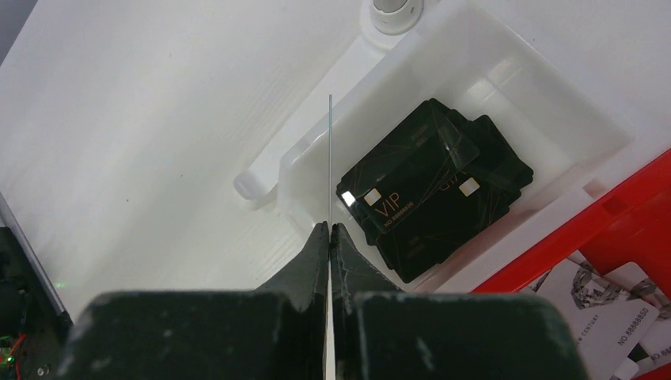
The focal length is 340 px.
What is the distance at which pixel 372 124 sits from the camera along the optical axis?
0.219 m

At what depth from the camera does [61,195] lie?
0.393m

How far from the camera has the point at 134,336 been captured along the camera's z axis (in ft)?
0.104

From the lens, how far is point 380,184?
24.4 centimetres

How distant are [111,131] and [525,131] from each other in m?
0.394

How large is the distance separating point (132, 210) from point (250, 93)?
0.176 meters

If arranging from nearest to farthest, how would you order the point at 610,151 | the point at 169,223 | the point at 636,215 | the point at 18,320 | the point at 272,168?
1. the point at 610,151
2. the point at 636,215
3. the point at 272,168
4. the point at 169,223
5. the point at 18,320

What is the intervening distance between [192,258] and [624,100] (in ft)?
1.068

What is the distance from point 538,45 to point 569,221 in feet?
0.272

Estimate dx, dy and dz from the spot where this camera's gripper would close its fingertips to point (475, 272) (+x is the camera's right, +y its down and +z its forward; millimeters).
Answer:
(68, 21, 11)

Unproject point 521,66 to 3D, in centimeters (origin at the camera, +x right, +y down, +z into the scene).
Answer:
(10.1, -6.7, 18.4)

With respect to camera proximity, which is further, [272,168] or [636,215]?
[272,168]

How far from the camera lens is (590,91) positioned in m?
0.152

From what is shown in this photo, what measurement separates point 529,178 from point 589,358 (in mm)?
108

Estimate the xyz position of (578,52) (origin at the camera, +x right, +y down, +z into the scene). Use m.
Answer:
(0.157, -0.089, 0.217)

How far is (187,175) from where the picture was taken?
32.6 cm

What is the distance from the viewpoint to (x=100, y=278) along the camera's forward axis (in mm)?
362

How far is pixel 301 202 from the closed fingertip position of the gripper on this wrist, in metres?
0.088

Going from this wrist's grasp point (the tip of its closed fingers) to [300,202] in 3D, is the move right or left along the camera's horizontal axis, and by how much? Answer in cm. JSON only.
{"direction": "left", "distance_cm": 2.1}

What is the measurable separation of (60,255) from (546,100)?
489 millimetres

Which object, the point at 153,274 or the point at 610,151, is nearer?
the point at 610,151

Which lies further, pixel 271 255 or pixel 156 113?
pixel 156 113

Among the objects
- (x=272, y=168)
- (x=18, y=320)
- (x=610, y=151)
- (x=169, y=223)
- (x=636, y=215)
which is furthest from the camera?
(x=18, y=320)

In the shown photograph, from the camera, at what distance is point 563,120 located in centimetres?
18.6

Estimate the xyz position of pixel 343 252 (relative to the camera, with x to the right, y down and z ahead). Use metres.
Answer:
(0.003, 0.019, 0.106)

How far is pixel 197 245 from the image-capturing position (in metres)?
0.317

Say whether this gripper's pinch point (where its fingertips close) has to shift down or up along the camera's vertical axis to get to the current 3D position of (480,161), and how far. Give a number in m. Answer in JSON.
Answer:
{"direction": "up", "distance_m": 0.036}
